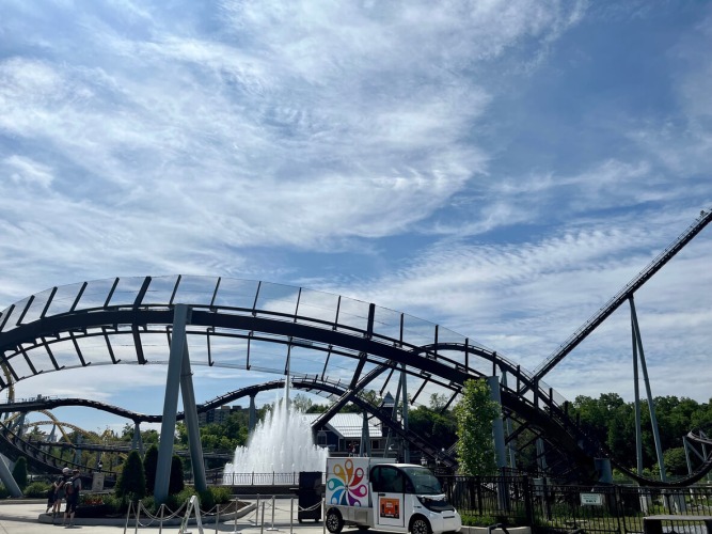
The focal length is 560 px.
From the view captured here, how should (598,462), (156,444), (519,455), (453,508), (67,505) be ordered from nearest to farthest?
(453,508)
(67,505)
(156,444)
(598,462)
(519,455)

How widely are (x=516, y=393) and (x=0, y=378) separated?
30.1 meters

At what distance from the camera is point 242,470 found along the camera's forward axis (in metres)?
42.7

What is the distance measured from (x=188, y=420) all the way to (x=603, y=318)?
93.0 feet

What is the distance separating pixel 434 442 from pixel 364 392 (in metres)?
18.0

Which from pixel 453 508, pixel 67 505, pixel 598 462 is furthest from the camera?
pixel 598 462

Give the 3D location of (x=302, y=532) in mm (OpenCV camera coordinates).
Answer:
(-1720, 8547, 18141)

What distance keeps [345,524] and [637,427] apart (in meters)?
23.7

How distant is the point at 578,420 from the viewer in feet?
112

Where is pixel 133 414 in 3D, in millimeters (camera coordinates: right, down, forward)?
(-22502, 14984, 57062)

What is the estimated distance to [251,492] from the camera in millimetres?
34000

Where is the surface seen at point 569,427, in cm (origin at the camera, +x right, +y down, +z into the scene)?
(1255, 944, 3309)

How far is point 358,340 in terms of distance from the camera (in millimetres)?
28766

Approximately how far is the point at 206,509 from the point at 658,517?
1755 cm

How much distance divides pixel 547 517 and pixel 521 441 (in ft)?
216

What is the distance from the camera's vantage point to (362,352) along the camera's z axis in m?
29.7

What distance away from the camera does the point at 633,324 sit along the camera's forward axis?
35.0 meters

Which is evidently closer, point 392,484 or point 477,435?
point 392,484

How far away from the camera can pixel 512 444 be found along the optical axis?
143 feet

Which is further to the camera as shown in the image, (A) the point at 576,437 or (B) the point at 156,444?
(A) the point at 576,437

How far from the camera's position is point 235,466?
43.0 m

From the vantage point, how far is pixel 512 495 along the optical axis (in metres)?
20.0

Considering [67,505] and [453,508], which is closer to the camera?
[453,508]
